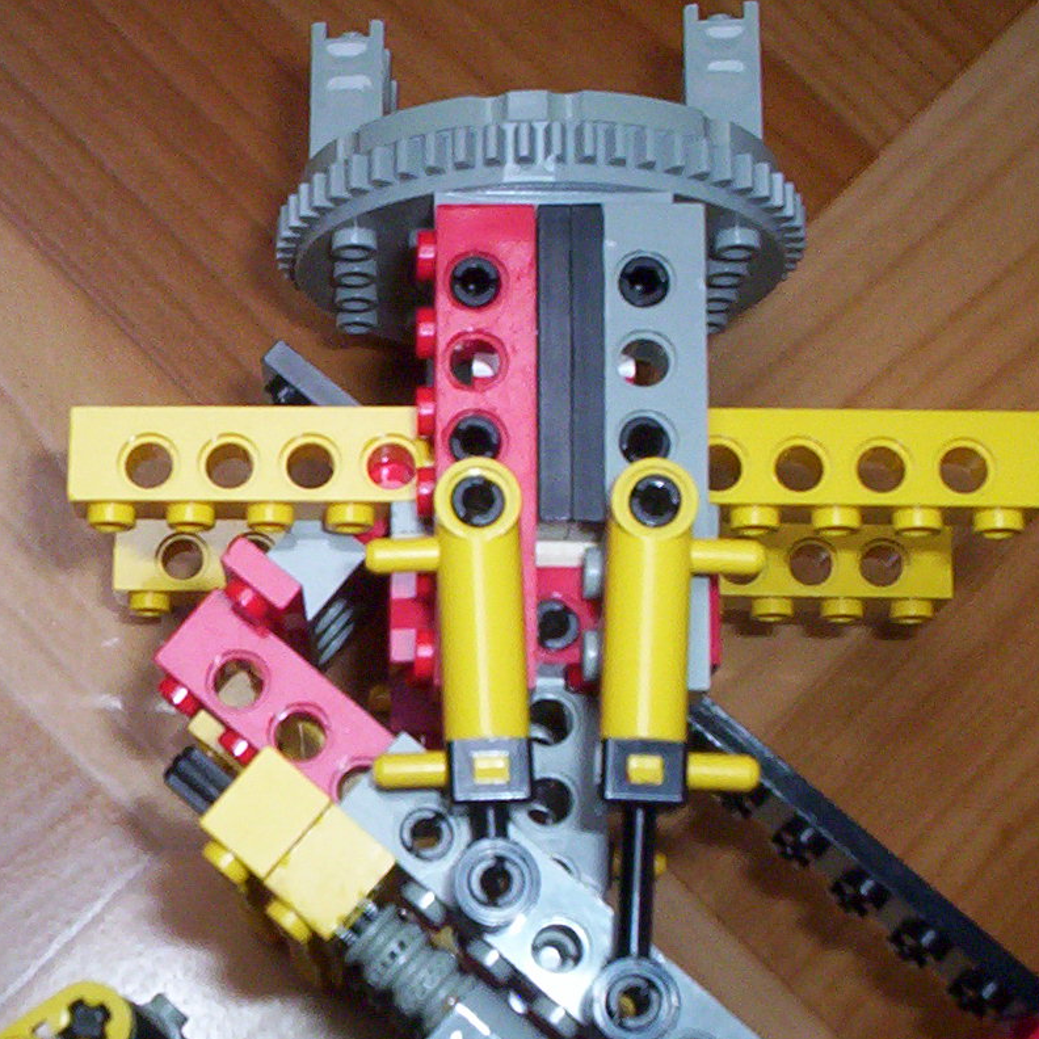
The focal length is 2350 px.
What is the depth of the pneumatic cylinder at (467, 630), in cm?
21.6
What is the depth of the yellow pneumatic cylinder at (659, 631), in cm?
21.5
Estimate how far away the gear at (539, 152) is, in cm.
25.7
